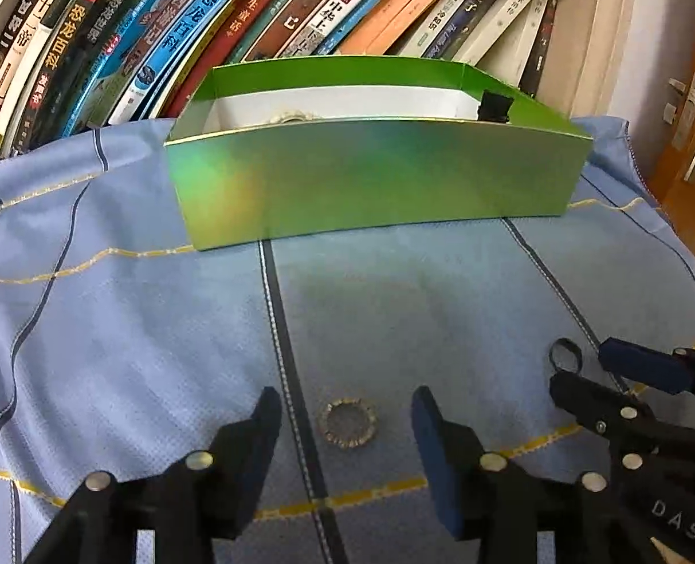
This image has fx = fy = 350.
Straight-line distance, pixel (234, 86) to the green open box at (377, 182)? Roughly is fine. Answer: 0.22 m
camera to the green open box at (377, 182) distance pls
Roughly is fine. Answer: 0.19 m
From the camera's point of view, how much farther is pixel (587, 279) than pixel (611, 393)? Roughly is fine. Answer: 0.09 m
How much farther from the viewer is pixel (356, 191) than pixel (464, 491)? Roughly is fine. Answer: 0.13 m
Tell me the distance from the viewpoint to pixel (633, 376). Roughly is fine. Answer: 0.13 m
Camera-to-pixel (234, 86) range? Roughly is fine. Answer: 0.30 m
